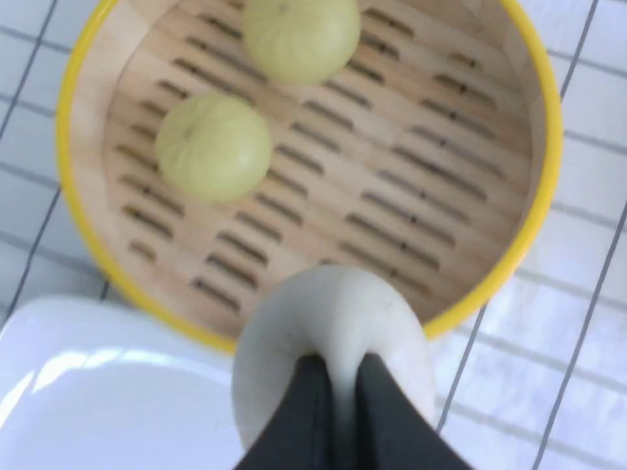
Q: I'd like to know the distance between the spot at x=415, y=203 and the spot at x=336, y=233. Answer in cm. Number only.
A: 3.9
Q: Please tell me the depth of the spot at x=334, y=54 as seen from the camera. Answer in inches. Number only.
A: 11.5
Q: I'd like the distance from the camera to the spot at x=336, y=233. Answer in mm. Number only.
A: 276
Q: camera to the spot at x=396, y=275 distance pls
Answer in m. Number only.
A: 0.267
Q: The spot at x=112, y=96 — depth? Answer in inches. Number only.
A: 11.1
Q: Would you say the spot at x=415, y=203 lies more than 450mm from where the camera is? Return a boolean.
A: False
